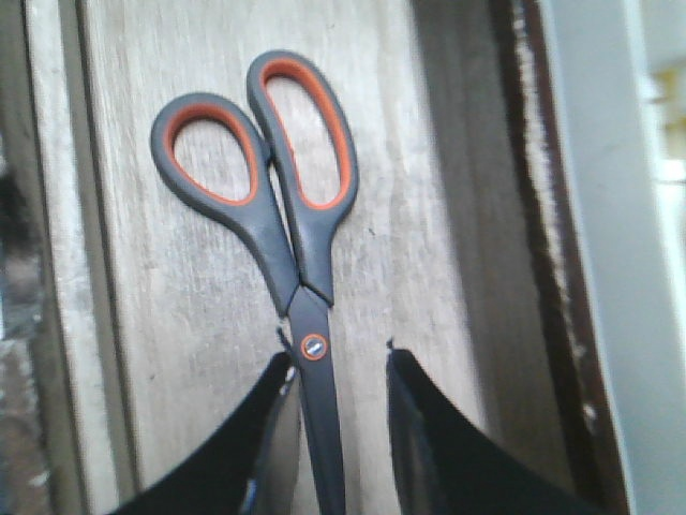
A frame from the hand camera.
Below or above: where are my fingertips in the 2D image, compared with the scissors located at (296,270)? below
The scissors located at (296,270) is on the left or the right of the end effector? left
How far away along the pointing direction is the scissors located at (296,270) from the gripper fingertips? 3.8 inches
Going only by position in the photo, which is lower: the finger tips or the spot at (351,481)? the spot at (351,481)
